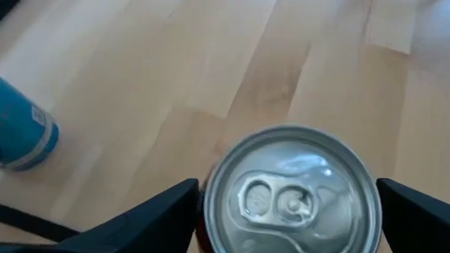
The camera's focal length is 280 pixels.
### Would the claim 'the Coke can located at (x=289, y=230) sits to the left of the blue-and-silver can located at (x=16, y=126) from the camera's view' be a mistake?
Yes.

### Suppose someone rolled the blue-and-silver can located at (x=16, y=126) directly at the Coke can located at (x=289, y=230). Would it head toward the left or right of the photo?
Right.

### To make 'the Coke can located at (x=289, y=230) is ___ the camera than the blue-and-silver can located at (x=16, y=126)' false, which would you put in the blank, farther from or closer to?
Farther from.

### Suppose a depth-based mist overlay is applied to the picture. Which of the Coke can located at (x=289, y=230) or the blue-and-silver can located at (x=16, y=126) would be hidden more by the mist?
The blue-and-silver can.

